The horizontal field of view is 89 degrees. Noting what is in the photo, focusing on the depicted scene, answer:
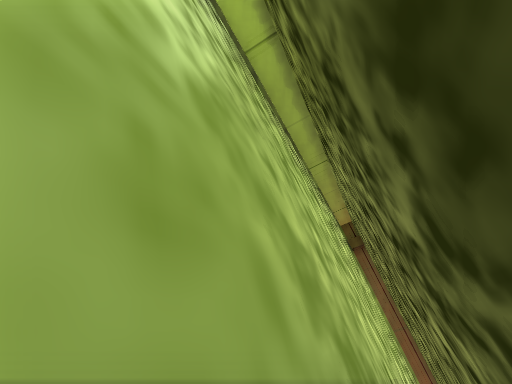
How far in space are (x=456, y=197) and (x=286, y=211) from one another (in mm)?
93

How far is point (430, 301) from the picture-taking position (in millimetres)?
313

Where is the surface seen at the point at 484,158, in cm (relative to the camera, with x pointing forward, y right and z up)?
(8.6, 7.6, 1.1)

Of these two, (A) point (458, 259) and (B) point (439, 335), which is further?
(B) point (439, 335)

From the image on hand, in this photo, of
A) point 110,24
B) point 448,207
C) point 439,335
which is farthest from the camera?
point 439,335

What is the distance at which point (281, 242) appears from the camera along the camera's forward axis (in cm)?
12.7

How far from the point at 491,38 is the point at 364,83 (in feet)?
0.35

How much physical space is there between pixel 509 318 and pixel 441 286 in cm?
10.8

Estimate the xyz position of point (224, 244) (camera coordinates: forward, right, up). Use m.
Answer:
(0.070, -0.008, -0.014)

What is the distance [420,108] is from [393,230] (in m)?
0.25

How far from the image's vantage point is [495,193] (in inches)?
3.52

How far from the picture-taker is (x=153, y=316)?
38 mm

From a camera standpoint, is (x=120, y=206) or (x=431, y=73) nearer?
(x=120, y=206)

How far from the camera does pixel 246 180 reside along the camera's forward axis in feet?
0.40

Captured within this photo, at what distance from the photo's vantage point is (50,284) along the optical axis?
28mm

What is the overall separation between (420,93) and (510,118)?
42mm

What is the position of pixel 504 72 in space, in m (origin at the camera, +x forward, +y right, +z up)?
(0.063, 0.060, 0.029)

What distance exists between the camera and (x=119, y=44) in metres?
0.07

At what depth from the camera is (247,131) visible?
0.18 m

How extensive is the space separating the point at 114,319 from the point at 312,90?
1.397 feet

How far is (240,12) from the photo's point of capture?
44.3cm

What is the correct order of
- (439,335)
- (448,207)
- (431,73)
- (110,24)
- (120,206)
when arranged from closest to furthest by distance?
(120,206), (110,24), (431,73), (448,207), (439,335)

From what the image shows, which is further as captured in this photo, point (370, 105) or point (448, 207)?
point (370, 105)
